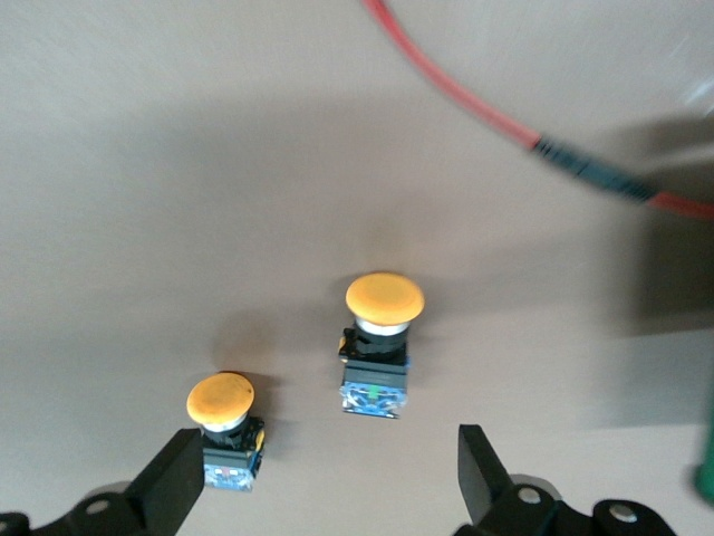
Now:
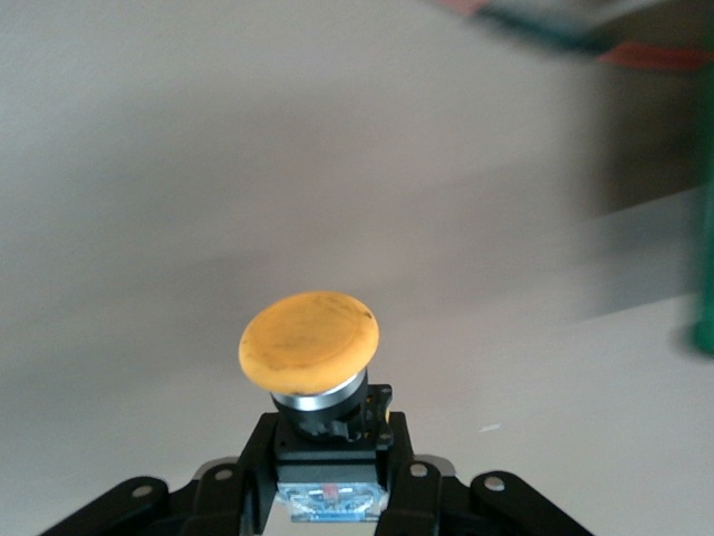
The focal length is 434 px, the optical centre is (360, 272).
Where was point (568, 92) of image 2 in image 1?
[604, 224]
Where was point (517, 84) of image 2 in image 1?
[557, 210]
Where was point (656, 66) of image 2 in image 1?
[692, 216]
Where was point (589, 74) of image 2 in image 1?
[630, 211]
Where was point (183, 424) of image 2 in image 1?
hidden
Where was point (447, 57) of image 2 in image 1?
[496, 178]
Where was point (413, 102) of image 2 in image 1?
[458, 210]
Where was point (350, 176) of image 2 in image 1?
[389, 264]
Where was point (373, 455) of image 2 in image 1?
moved
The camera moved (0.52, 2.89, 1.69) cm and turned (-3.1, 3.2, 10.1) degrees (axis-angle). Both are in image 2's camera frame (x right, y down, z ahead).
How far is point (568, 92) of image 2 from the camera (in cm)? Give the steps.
Match in image 1: (604, 224)
Lens distortion: small
Corrected for the turn = (604, 224) rotated by (3.1, -3.2, -10.1) degrees = (562, 163)
Parallax in y = 163 − 92 = 71 px
Pixels from centre = 163 − 272 = -109 px
Depth = (focal length × move down − pixels from centre × move ahead) / parallax = (434 × 2.89 − (-109) × 1.69) / 71 = (1254.26 − (-184.21)) / 71 = 1438.47 / 71 = 20.3 cm
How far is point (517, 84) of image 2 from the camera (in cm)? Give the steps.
Match in image 1: (557, 210)
Lens distortion: small
Corrected for the turn = (557, 210) rotated by (3.1, -3.2, -10.1) degrees = (515, 156)
Parallax in y = 156 − 84 = 72 px
Pixels from centre = 156 − 272 = -116 px
Depth = (focal length × move down − pixels from centre × move ahead) / parallax = (434 × 2.89 − (-116) × 1.69) / 72 = (1254.26 − (-196.04)) / 72 = 1450.3 / 72 = 20.1 cm
